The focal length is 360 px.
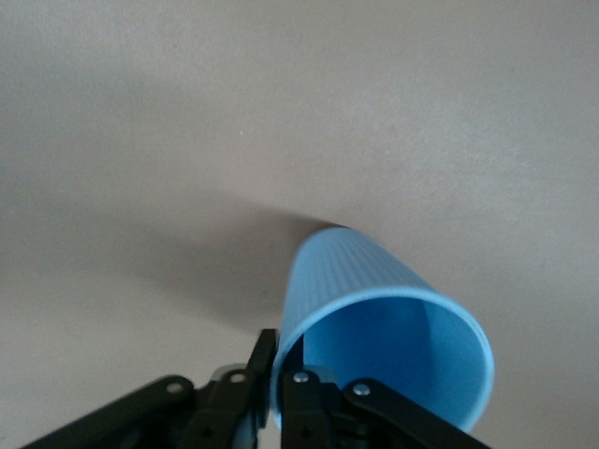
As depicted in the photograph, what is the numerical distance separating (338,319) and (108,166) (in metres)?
0.161

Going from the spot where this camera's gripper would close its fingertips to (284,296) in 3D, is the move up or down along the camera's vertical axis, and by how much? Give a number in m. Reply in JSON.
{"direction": "up", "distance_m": 0.020}

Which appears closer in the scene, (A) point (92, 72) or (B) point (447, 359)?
(B) point (447, 359)

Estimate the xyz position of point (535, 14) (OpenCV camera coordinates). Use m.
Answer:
(0.127, -0.117, 0.196)

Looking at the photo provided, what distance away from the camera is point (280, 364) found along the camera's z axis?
0.126m

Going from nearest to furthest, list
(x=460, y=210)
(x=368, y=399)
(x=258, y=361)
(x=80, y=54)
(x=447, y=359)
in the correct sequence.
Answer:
(x=368, y=399) → (x=258, y=361) → (x=447, y=359) → (x=80, y=54) → (x=460, y=210)

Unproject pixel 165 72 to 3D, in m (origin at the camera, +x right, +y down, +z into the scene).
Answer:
(-0.072, -0.082, 0.188)

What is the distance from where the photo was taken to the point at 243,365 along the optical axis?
0.128 metres

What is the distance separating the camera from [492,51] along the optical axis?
0.655ft

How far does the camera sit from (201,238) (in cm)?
21.4

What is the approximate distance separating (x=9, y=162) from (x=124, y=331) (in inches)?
4.53

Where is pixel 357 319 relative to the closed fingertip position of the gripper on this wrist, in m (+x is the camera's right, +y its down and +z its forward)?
(0.044, -0.007, 0.058)

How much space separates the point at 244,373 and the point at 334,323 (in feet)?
0.361

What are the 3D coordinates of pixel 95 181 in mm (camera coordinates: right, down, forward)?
(-115, -26, 200)

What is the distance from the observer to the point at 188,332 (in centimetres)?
22.9

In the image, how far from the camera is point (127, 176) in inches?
7.90

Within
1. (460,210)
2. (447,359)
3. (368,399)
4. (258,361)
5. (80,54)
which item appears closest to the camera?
(368,399)

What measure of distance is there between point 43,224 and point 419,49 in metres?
0.232

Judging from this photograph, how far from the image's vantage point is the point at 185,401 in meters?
0.108

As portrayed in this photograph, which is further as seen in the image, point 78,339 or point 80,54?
point 78,339

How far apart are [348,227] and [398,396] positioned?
123 mm

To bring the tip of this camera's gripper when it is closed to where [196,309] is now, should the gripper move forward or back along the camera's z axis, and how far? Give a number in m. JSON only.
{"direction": "forward", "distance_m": 0.061}

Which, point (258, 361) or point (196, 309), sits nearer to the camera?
point (258, 361)

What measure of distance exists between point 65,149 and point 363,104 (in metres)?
0.165

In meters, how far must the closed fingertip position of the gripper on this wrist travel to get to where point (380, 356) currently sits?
0.057

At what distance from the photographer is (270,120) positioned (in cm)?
19.9

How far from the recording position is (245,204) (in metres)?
0.211
